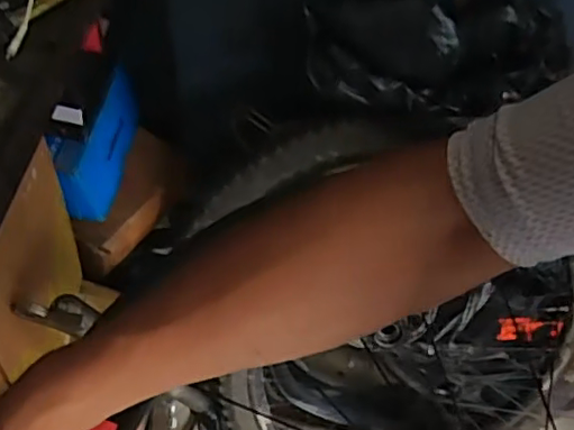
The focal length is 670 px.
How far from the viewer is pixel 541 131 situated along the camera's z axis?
0.953ft

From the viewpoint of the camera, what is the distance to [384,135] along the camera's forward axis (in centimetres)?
86.3

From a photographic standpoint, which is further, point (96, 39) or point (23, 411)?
point (96, 39)

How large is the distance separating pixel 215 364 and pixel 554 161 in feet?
0.641

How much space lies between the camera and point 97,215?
2.969 ft

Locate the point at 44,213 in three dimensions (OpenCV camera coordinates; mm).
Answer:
(-261, 2, 726)

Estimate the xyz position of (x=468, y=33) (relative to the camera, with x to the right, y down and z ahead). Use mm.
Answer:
(213, -208, 812)

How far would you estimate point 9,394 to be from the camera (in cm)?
35.8

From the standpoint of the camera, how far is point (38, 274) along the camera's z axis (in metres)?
0.705

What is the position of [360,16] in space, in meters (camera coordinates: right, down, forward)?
(0.080, -0.214, 0.766)

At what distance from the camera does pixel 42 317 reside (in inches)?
24.54

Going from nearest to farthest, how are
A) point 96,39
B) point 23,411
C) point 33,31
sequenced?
point 23,411 < point 33,31 < point 96,39

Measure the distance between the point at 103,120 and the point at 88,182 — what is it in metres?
0.090

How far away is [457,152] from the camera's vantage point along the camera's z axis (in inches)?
12.70

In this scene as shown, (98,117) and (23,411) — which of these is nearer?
(23,411)

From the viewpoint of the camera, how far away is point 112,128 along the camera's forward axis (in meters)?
0.932

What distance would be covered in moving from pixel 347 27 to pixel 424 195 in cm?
47.7

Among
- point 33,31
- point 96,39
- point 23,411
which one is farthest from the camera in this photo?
point 96,39

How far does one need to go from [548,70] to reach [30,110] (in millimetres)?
632

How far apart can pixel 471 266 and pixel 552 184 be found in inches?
2.71

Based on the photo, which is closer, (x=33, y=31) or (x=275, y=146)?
(x=33, y=31)

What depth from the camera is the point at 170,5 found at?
95.2cm

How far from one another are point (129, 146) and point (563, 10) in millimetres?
588
